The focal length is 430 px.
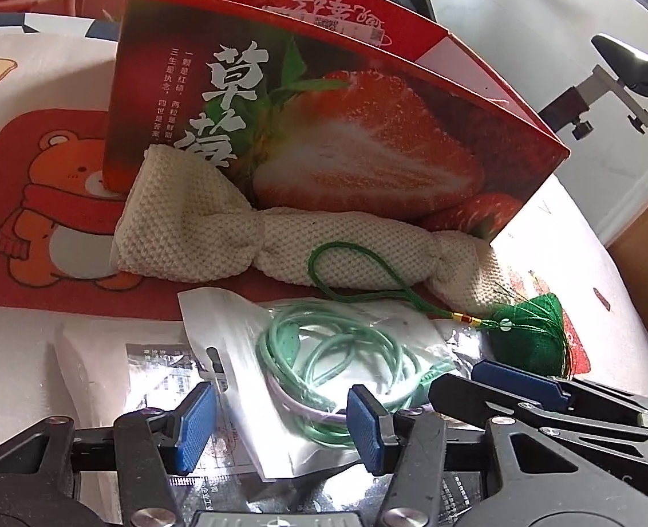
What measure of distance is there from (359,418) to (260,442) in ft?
0.183

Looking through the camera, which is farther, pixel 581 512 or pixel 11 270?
pixel 11 270

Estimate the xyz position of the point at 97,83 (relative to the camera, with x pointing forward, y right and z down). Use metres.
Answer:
(0.310, -0.191, -0.159)

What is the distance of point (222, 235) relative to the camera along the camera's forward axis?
0.224 metres

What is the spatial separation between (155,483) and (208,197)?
0.186 m

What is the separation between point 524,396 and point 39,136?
13.68 inches

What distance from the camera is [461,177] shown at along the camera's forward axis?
0.940 feet

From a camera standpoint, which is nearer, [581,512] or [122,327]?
[581,512]

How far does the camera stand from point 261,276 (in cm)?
25.0

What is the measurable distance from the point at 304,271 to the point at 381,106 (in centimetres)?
10.5

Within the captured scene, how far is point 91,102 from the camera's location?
291mm

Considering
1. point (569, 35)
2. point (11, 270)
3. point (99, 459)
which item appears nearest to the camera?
point (99, 459)

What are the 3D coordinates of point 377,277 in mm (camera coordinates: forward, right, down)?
(270, 34, 9)

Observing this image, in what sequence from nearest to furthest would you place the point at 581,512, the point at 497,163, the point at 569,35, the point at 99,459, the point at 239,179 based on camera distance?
the point at 581,512 → the point at 99,459 → the point at 239,179 → the point at 497,163 → the point at 569,35

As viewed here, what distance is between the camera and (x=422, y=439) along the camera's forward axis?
89 mm

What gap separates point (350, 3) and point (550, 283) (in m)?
0.355

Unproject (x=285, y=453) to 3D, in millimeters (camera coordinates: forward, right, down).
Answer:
(160, -14, 76)

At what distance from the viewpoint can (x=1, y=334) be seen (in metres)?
0.157

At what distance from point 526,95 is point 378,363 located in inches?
47.31

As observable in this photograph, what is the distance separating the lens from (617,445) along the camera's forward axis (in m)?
0.124

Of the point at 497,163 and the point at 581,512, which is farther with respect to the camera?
the point at 497,163

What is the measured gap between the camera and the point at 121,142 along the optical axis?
213 millimetres

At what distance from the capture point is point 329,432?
17.4cm
